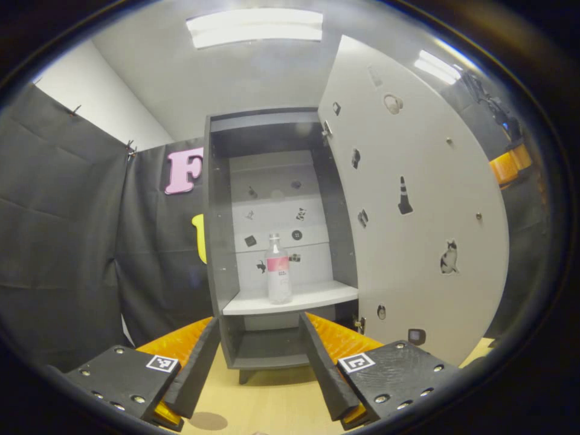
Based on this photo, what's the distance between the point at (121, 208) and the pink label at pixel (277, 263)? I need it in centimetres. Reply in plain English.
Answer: The distance separating the point at (121, 208) and the pink label at pixel (277, 263) is roughly 107.2 cm.
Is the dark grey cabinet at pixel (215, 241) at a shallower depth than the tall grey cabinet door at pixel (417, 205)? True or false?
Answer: false
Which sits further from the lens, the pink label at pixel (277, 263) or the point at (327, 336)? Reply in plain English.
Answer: Depth comparison of the point at (327, 336) and the pink label at pixel (277, 263): the farther is the pink label at pixel (277, 263).
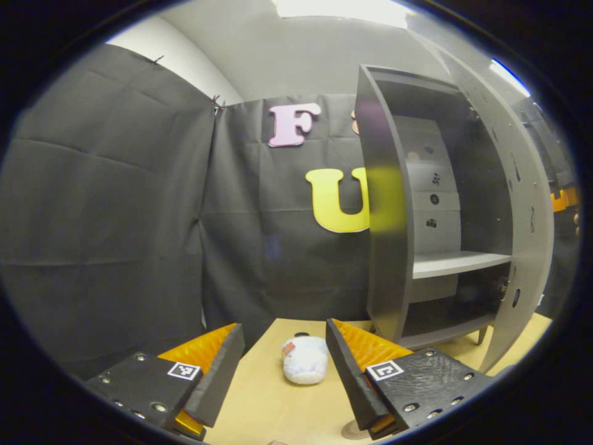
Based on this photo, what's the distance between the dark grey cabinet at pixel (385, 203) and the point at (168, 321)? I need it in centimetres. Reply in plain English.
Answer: The distance separating the dark grey cabinet at pixel (385, 203) and the point at (168, 321) is roughly 90.0 cm.
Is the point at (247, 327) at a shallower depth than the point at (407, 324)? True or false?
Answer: false
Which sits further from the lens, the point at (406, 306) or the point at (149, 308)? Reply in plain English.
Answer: Depth comparison of the point at (149, 308) and the point at (406, 306): the farther is the point at (149, 308).
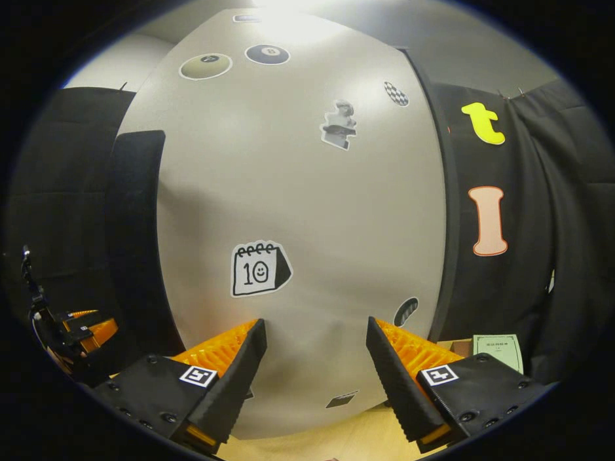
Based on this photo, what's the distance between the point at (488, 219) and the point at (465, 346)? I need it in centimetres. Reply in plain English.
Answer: The distance separating the point at (488, 219) and the point at (465, 346) is roughly 51.2 cm.
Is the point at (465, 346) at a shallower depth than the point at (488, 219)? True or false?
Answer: true
